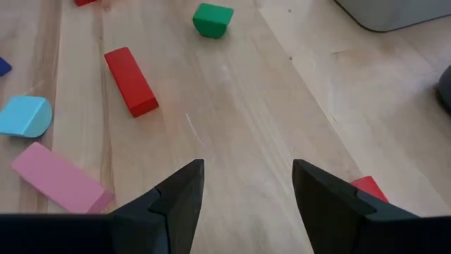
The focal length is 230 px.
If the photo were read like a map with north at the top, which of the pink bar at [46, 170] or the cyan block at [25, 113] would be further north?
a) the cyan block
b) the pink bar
a

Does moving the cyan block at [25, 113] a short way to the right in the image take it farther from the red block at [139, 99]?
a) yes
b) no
b

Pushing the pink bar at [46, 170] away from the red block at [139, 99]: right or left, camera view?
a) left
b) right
a

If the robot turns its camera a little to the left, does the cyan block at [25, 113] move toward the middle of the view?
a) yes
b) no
a

